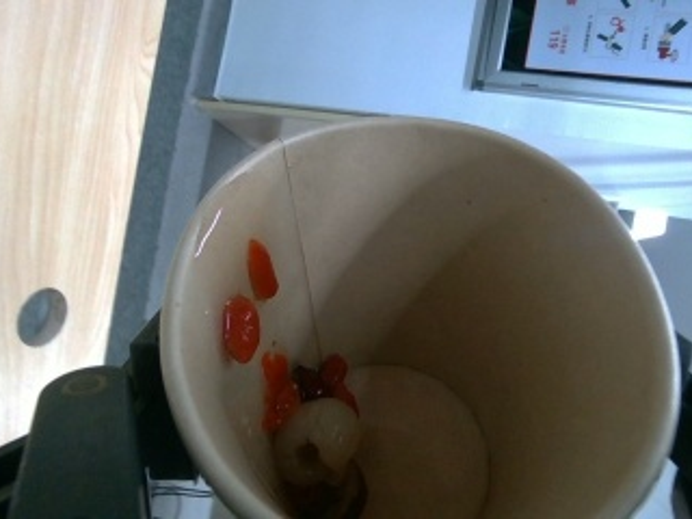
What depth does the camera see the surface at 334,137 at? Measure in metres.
Its depth is about 0.094 metres.
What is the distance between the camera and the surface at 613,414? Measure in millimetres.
75 millimetres or so.
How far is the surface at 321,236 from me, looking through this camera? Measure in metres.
I'd say 0.114 metres.
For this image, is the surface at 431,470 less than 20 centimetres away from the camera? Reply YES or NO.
YES
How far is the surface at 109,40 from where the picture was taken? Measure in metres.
Looks like 0.406 metres.
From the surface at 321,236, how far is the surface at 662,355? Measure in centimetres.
Best guess: 7.2 centimetres.
